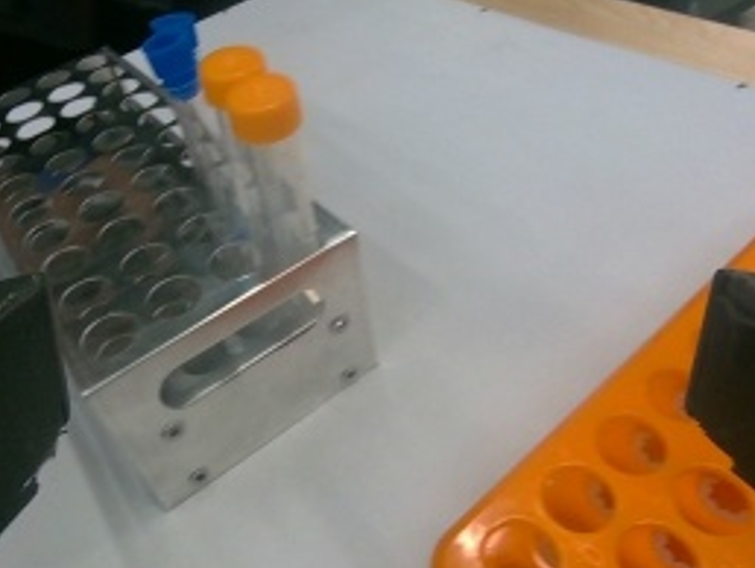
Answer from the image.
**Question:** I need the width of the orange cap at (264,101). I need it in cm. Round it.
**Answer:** roughly 2 centimeters

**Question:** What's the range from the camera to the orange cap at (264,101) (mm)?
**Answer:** roughly 177 millimeters

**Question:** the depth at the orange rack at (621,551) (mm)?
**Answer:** roughly 154 millimeters

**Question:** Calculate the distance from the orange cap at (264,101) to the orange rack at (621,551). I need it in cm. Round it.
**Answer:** roughly 15 centimeters

